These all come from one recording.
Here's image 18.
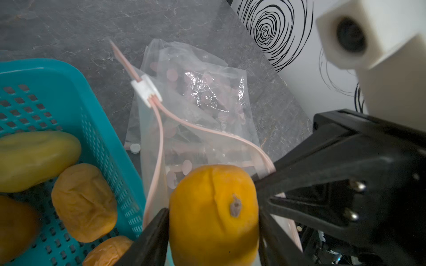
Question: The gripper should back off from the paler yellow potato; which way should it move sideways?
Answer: right

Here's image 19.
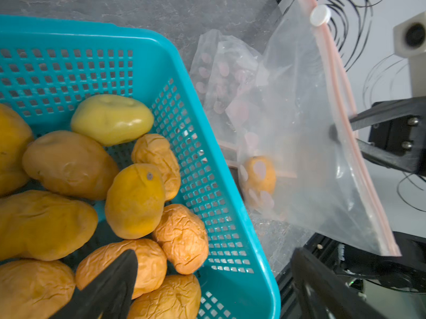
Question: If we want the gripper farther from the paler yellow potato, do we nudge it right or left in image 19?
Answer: right

